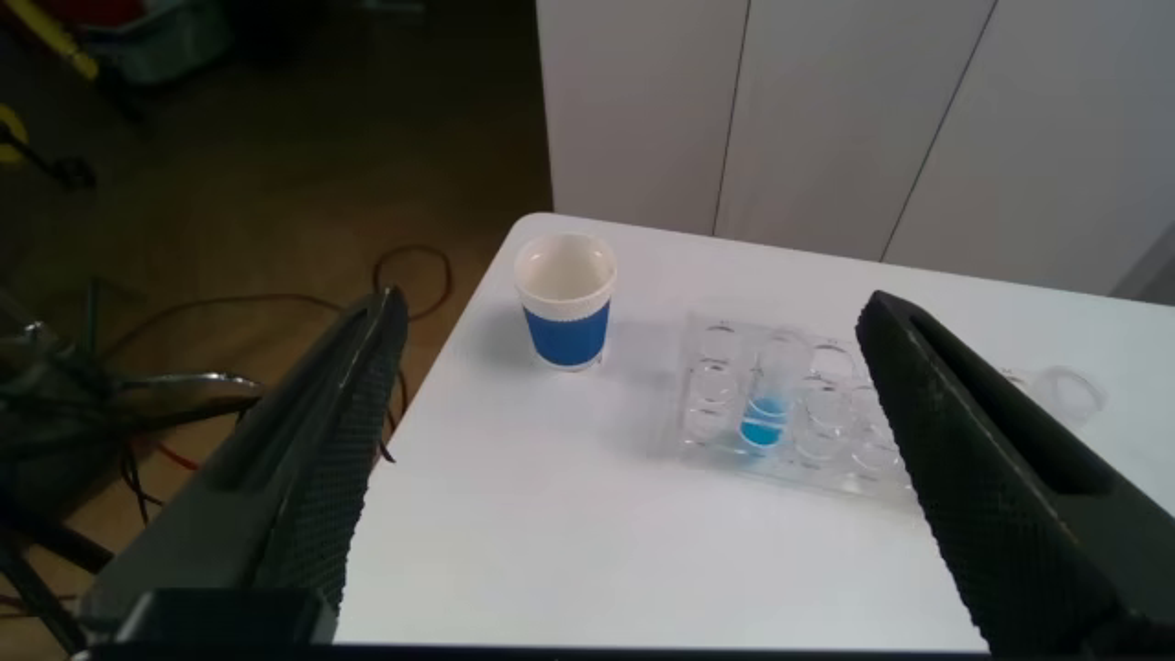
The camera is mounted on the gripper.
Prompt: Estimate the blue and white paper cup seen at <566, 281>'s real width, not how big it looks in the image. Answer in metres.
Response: about 0.063 m

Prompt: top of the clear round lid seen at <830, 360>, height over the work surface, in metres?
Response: about 0.064 m

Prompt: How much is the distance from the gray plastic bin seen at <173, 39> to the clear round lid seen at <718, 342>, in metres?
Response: about 3.224 m

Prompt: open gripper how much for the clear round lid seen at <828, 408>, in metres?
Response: about 0.029 m

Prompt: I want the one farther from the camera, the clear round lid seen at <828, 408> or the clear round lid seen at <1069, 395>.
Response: the clear round lid seen at <1069, 395>

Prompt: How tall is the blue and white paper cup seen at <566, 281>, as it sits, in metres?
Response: about 0.089 m

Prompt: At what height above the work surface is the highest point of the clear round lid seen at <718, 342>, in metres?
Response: about 0.067 m

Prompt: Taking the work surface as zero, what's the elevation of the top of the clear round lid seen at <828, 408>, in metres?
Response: about 0.064 m

